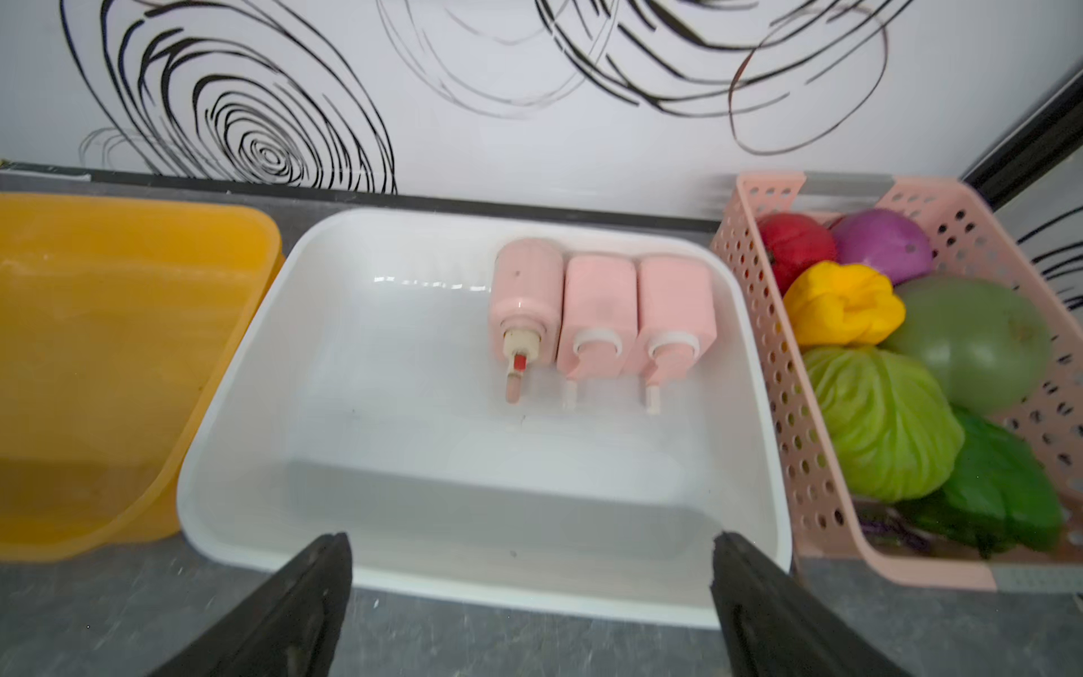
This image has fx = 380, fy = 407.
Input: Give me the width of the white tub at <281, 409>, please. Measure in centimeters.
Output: 35.3
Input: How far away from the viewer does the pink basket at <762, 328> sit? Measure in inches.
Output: 11.4
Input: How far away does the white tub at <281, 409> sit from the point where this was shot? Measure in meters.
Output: 0.284
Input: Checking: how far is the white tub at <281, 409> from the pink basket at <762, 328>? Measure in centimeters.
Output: 37.1
